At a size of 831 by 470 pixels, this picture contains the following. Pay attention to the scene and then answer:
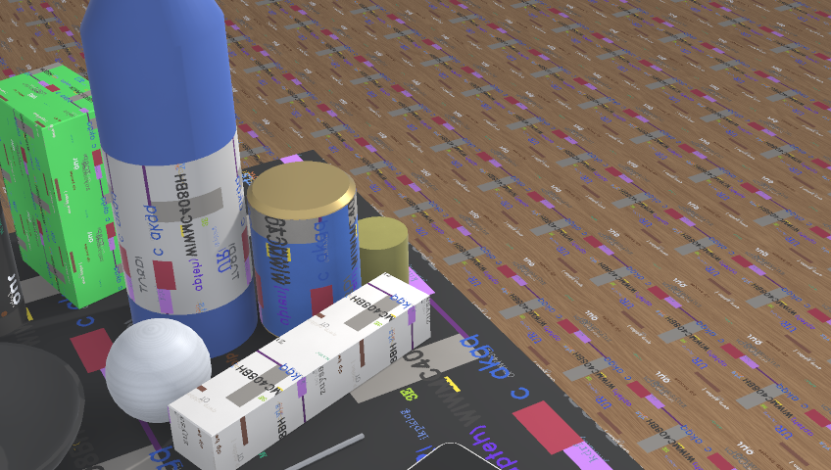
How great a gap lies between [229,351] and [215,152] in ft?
0.508

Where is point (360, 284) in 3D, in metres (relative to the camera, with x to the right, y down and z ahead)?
(-0.039, 0.035, 0.864)

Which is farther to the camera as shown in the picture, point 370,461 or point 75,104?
point 75,104

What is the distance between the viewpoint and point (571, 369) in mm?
1778

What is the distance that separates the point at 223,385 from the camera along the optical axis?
762 millimetres

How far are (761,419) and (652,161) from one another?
0.729 meters

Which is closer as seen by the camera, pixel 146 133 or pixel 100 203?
pixel 146 133

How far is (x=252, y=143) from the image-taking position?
2383 millimetres

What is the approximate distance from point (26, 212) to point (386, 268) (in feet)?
0.888

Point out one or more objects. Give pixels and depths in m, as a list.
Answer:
- ball (155,367): 0.750 m
- can (303,241): 0.806 m

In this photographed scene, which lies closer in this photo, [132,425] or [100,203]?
[132,425]

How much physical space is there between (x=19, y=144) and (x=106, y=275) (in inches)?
4.51

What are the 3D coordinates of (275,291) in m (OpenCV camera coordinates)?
(-0.095, 0.039, 0.835)

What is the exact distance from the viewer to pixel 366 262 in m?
0.878

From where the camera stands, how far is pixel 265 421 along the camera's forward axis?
2.479ft

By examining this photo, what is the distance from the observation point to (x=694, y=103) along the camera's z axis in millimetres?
2490

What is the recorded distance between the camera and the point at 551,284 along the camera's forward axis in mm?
1961

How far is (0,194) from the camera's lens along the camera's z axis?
223.8 centimetres
